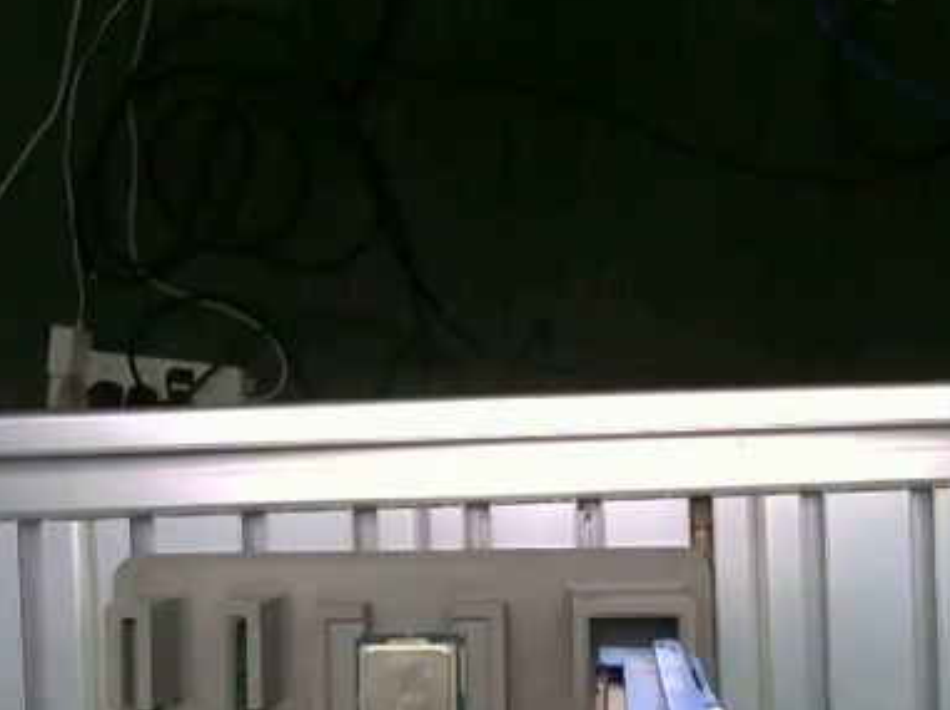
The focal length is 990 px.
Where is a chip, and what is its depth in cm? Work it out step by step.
Pixel: (410, 691)
Opposite edges: (357, 688), (462, 688)
Apparent span = 462 − 357 = 105 px
Real span ≈ 3.5 cm
Distance from the camera = focal length × real span ÷ apparent span = 990 × 3.5 ÷ 105 = 33.0 cm
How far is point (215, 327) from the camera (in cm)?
117.3
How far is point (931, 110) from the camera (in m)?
1.182
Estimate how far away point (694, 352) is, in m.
1.178
